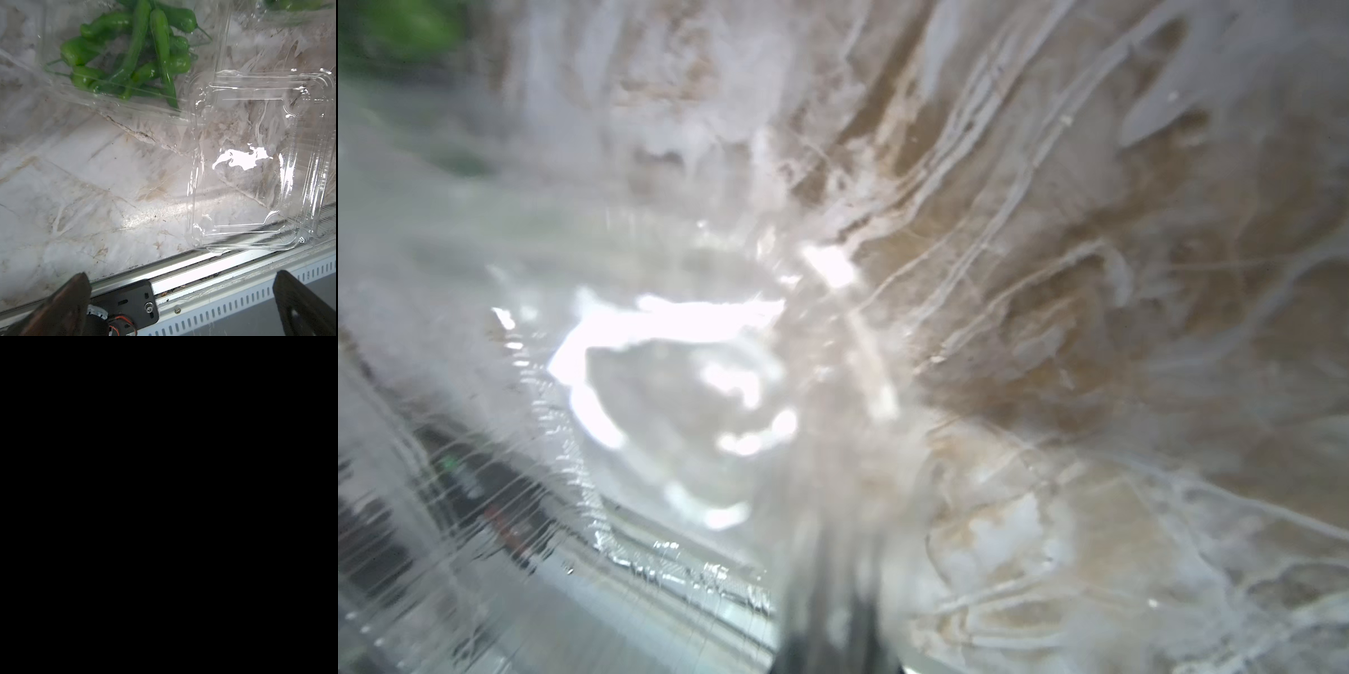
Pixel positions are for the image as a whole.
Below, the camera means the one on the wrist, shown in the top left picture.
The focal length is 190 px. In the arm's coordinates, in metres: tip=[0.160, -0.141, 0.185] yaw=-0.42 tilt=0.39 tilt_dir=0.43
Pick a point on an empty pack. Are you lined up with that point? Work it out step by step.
Empty pack: at (260, 162)
Where the gripper would land: (149, 188)
Offset right in the image ~ 0.176 m
Offset up in the image ~ 0.028 m
Image right, in the arm's axes = (cos(yaw), sin(yaw)) = (cos(-0.42), sin(-0.42)) = (0.913, -0.408)
Image up, in the arm's axes = (-sin(yaw), cos(yaw)) = (0.408, 0.913)
Move = offset right * image right + offset up * image up = 0.176 * (0.913, -0.408) + 0.028 * (0.408, 0.913) = (0.172, -0.046) m
Target = tip + move = (0.160, -0.141) + (0.172, -0.046) = (0.332, -0.187) m
Length of the move = sqrt(0.172**2 + (-0.046)**2) = 0.178 m
Lined up (within 0.02 m)? 0.178 >= 0.02, so no
